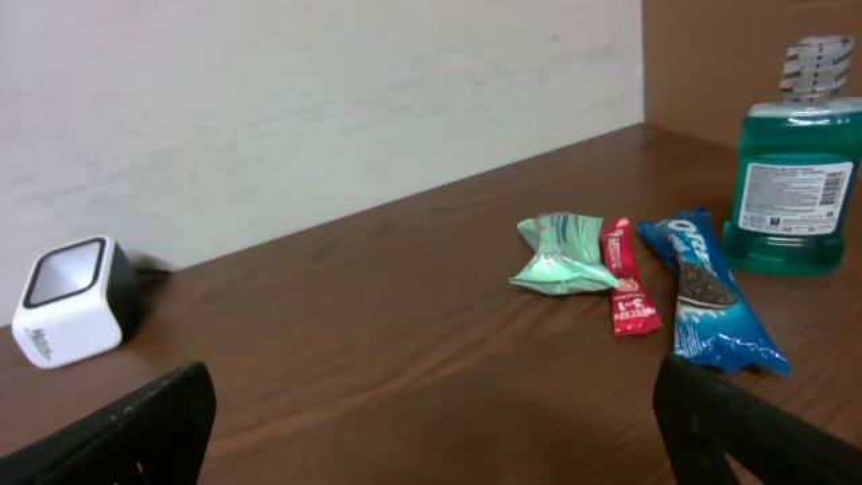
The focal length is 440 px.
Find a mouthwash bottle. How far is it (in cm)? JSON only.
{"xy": [793, 160], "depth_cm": 30.5}
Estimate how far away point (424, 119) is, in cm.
60.0
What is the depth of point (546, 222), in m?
0.409
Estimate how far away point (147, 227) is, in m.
0.555
